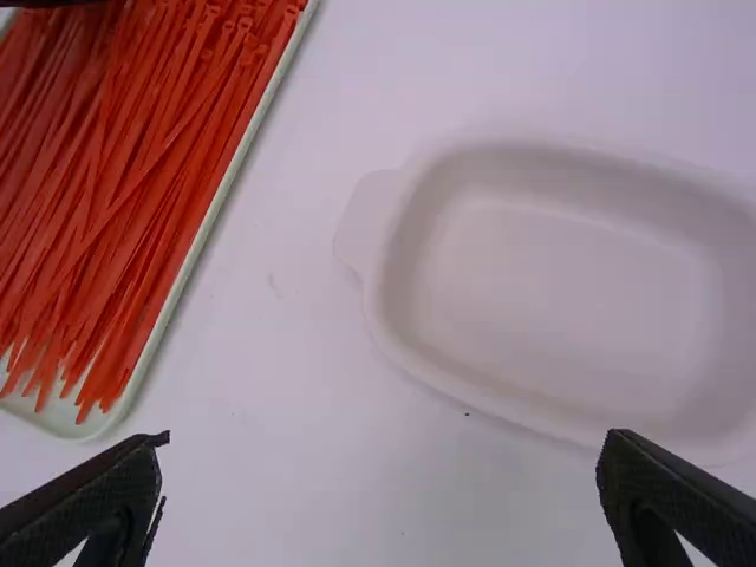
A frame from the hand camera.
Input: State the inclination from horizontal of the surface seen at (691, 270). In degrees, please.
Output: roughly 13°
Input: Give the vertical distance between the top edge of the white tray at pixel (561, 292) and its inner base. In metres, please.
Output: roughly 0.039 m
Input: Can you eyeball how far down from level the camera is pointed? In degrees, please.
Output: roughly 70°
